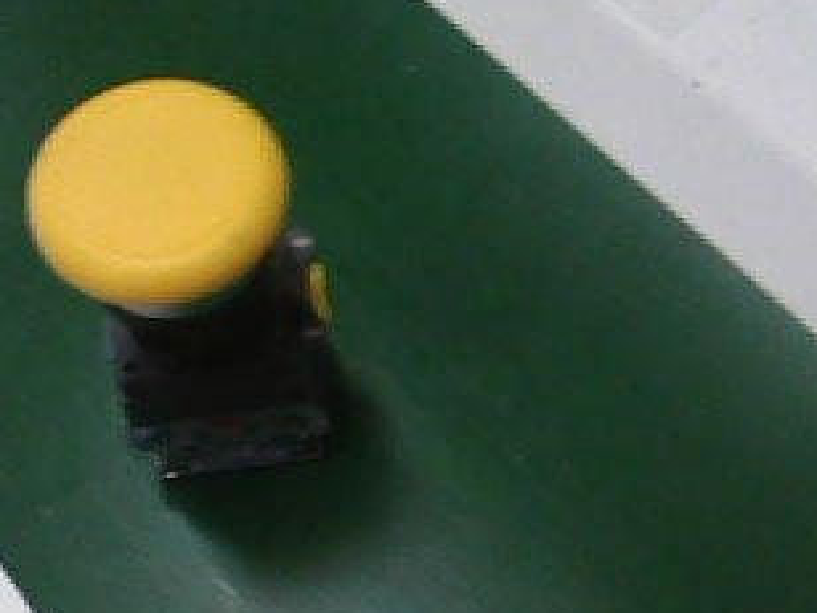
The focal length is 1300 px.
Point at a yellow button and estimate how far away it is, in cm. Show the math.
Location: (160, 181)
Edge pixels: (27, 193), (287, 193)
Span in the image = 287 - 27 = 260 px
Physical span ≈ 3.8 cm
Distance = focal length · physical span / span in the image = 1300 · 3.8 / 260 = 19.0 cm
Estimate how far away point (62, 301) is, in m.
0.267
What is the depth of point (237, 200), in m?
0.188
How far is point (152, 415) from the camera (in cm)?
21.9
